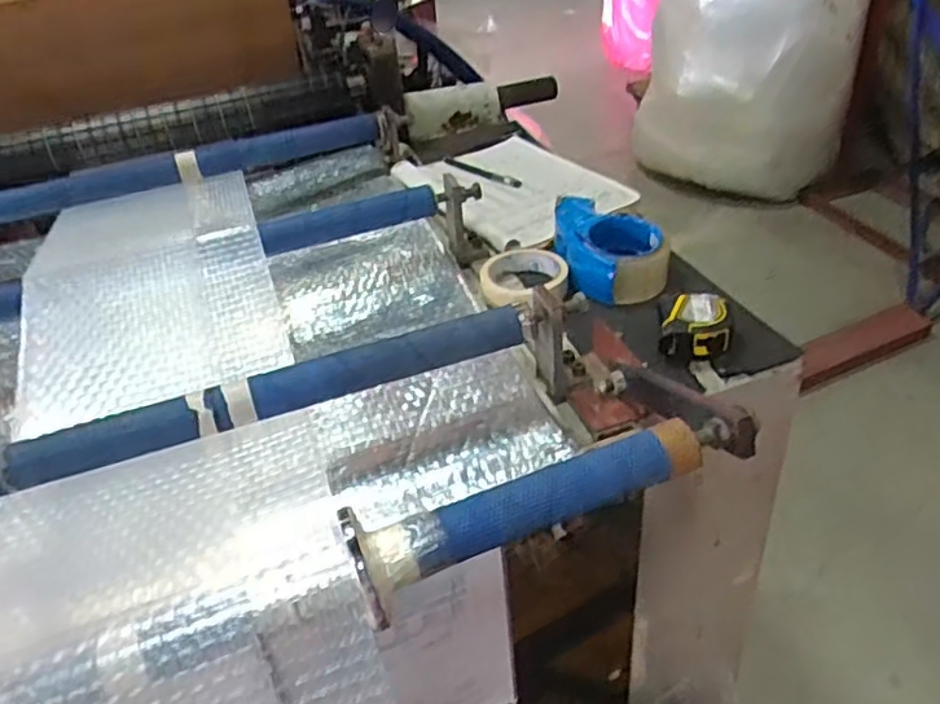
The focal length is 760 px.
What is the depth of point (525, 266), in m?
0.830
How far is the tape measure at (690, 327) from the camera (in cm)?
72.5
